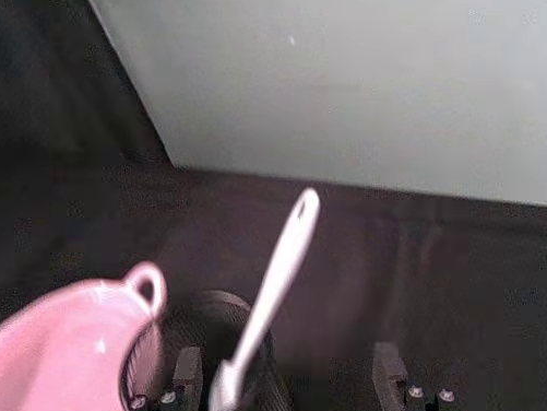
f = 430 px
### So how far away from us is pixel x=428, y=50 in this picture in centimetres? Tell me briefly.
Estimated at 64.4 centimetres.

### Compare pixel x=171, y=338 with pixel x=173, y=133: which one is closer to the camera? Answer in a sentence.
I'd say pixel x=171, y=338.

### Is it the case that pixel x=495, y=168 is closer to the camera than pixel x=51, y=65? True or false?
True

### Say the depth of pixel x=147, y=250. (in centimetres) Answer in a sentence.
Its depth is about 48.5 centimetres.

### What's the distance from my viewpoint to pixel x=97, y=184 in centimetres? Tell me briefly.
Roughly 61.5 centimetres from the viewpoint.

### what is distance between pixel x=428, y=50 and pixel x=173, y=133
(in centimetres) Tell me briefly.
Around 61.8 centimetres.

